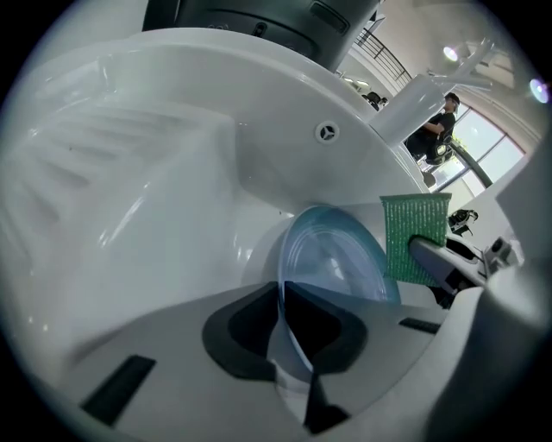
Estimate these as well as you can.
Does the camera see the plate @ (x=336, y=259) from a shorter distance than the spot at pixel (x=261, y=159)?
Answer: no
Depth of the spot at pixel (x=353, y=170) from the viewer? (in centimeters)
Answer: about 16.3 cm
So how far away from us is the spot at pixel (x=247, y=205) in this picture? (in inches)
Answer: about 6.6 in
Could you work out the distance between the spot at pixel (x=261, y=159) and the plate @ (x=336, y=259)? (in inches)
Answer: about 7.4 in
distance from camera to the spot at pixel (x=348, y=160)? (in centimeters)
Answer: about 15.2 cm
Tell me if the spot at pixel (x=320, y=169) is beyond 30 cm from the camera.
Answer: no
